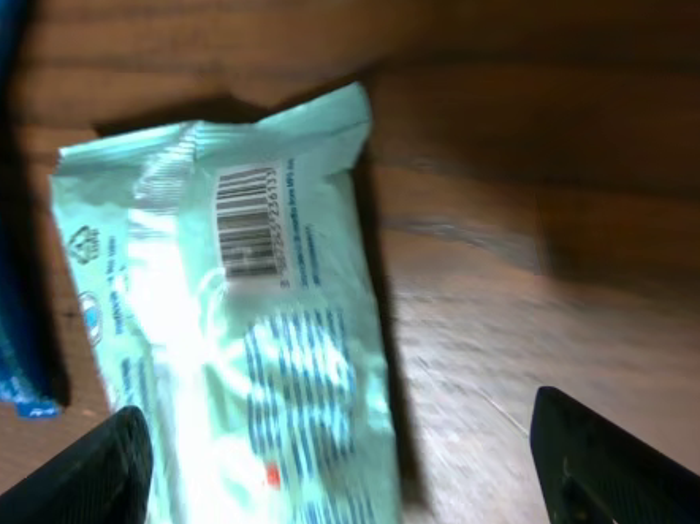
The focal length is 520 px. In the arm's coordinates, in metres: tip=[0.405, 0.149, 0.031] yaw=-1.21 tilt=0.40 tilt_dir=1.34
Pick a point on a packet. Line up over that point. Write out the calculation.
Packet: pixel (235, 336)
Where the gripper would land: (356, 394)
Error right in the image ≈ -0.025 m
Error up in the image ≈ 0.013 m
Image right, in the arm's axes = (cos(yaw), sin(yaw)) = (cos(-1.21), sin(-1.21)) = (0.353, -0.936)
Image up, in the arm's axes = (-sin(yaw), cos(yaw)) = (0.936, 0.353)
Move = error right · image right + error up · image up = -0.025 · (0.353, -0.936) + 0.013 · (0.936, 0.353) = (0.003, 0.028) m
Target = tip + move = (0.405, 0.149) + (0.003, 0.028) = (0.408, 0.177) m
Length of the move = √(0.003² + 0.028²) = 0.028 m
Lined up before moving (within 0.02 m)? 0.028 ≥ 0.02, so no
